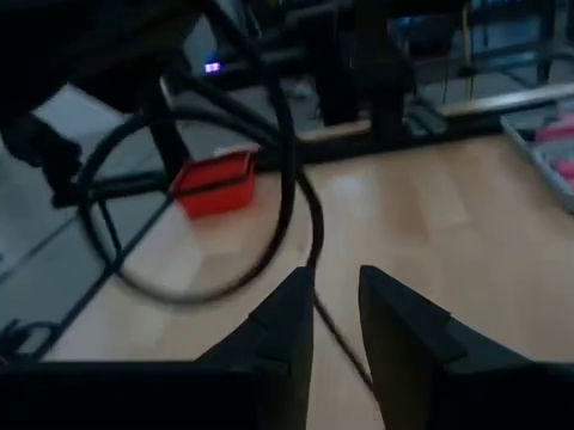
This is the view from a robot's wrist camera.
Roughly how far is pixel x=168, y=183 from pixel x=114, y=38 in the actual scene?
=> It comes to 61 centimeters.
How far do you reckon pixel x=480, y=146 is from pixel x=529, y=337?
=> It comes to 35 centimeters.
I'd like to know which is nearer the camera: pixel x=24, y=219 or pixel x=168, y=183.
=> Looks like pixel x=168, y=183.
